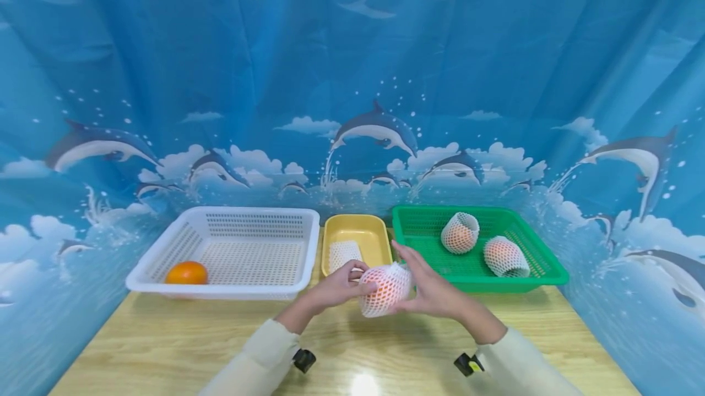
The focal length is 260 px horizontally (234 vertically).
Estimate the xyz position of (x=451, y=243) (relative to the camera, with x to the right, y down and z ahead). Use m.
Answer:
(0.263, 0.133, 0.696)

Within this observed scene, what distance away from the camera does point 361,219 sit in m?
0.732

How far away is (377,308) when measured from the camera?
1.458ft

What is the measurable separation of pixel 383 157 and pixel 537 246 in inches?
17.55

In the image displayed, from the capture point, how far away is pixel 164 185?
2.083ft

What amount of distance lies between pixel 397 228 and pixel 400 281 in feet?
0.744

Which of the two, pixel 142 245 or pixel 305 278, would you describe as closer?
pixel 305 278

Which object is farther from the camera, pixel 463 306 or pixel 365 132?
pixel 365 132

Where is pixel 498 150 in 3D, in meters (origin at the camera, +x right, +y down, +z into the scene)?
(0.338, -0.125, 0.608)

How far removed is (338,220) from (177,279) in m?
0.394

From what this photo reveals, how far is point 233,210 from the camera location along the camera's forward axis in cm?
69.4

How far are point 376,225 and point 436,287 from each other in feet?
1.124

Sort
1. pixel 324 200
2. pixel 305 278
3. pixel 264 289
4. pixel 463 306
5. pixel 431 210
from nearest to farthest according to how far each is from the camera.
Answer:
1. pixel 463 306
2. pixel 305 278
3. pixel 264 289
4. pixel 324 200
5. pixel 431 210

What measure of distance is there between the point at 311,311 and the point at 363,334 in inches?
7.05

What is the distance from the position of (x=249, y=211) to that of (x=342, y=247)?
27.3 cm

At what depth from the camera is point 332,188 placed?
0.670 metres

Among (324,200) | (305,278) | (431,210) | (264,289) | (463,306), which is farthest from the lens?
(431,210)

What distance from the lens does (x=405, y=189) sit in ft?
2.275

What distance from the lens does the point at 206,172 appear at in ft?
2.120

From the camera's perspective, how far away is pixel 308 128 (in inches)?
21.54

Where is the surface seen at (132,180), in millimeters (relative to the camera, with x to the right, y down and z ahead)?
(-504, -44, 597)

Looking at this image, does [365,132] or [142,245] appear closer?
[365,132]

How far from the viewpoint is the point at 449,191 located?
2.295 feet
